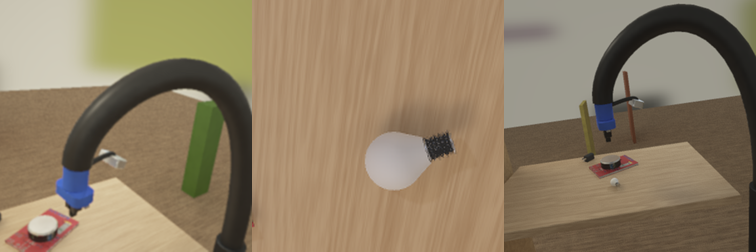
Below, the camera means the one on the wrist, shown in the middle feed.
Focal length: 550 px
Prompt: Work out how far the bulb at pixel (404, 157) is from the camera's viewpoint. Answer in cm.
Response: 26.8 centimetres

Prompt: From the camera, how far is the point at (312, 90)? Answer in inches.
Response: 11.3 inches

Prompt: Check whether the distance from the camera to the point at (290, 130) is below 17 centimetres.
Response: no

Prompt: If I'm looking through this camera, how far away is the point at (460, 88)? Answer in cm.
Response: 28.3 centimetres

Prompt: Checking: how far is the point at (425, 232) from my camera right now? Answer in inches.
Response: 12.3 inches

